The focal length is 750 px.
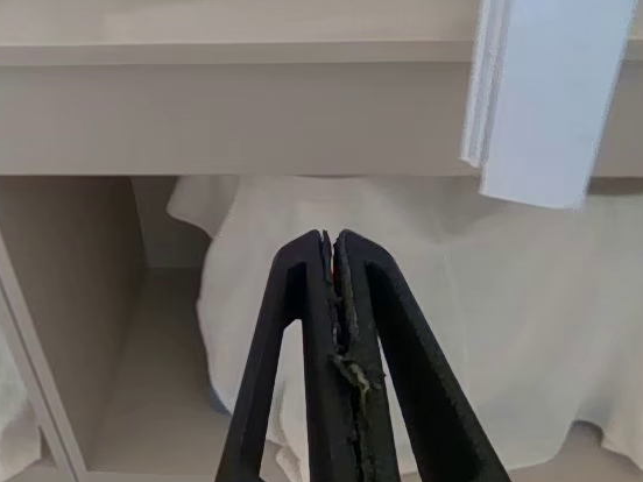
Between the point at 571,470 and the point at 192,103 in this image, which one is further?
the point at 571,470

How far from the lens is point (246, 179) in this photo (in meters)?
0.683

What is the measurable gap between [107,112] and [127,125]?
1.6cm

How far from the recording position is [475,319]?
75.5 cm

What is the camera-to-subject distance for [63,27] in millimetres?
497

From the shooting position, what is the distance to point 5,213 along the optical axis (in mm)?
605

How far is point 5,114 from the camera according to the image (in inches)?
20.41

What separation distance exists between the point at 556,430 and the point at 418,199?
318 mm

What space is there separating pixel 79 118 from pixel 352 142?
0.624 feet

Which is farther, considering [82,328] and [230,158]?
[82,328]

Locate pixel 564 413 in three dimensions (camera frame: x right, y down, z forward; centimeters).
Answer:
(25.8, 18.6, 81.1)

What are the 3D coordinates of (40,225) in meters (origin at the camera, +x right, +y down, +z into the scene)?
(-0.262, -0.015, 0.677)

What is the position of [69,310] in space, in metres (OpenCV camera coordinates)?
(-0.260, 0.070, 0.746)

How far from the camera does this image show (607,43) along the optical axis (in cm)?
26.6

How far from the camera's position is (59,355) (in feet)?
2.374

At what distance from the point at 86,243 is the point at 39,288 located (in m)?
0.134

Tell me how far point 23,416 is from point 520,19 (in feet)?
2.396

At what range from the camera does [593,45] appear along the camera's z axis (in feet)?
0.879

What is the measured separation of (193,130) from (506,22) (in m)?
0.290

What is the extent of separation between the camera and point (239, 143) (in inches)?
20.83
